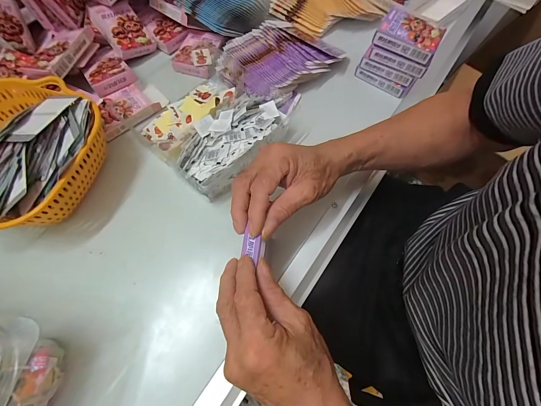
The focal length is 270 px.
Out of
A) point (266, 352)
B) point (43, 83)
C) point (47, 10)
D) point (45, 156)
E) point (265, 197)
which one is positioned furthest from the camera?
point (47, 10)

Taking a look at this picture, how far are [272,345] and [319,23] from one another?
568 mm

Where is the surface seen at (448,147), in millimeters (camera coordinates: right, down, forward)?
(221, -69, 330)

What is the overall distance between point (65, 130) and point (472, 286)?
0.474 m

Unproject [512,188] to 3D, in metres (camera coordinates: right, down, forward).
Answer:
(0.215, -0.013, 0.236)

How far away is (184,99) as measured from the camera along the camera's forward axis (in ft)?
1.470

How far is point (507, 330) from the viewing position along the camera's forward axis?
0.683 feet

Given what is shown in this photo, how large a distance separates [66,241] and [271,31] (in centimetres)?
46.9

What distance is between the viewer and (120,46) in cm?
46.0

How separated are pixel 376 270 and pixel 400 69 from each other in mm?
322

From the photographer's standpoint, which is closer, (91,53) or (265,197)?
(265,197)

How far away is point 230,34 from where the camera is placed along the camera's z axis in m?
0.476

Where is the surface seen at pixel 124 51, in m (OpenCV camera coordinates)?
(-0.254, -0.262, 0.462)

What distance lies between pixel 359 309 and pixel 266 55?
0.435 metres

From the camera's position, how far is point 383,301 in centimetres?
39.3

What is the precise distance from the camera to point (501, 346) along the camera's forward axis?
211 mm

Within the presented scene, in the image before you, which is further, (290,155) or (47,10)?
(47,10)

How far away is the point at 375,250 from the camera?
1.371 feet

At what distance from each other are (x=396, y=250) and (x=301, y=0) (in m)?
0.521

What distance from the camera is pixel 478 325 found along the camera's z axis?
0.238m

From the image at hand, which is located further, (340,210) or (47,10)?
(47,10)

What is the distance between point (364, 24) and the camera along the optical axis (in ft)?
1.734

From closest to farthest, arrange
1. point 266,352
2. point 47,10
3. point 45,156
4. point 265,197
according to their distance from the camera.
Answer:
point 266,352
point 265,197
point 45,156
point 47,10
